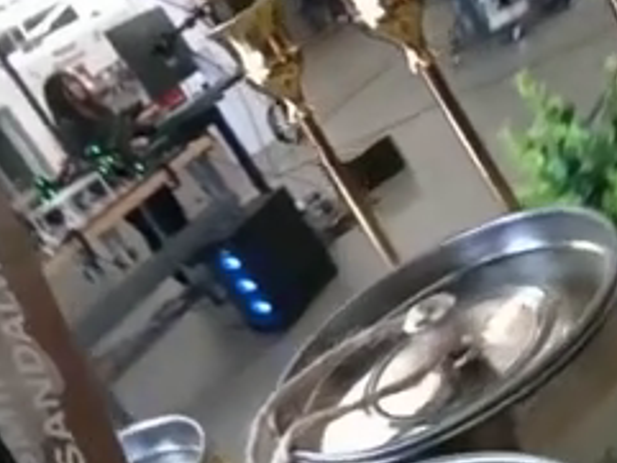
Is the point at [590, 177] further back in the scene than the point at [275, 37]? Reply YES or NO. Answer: YES
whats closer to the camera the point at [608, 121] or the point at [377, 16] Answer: the point at [377, 16]
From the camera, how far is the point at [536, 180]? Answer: approx. 55.0 cm
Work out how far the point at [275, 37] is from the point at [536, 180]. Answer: approx. 30.0 cm
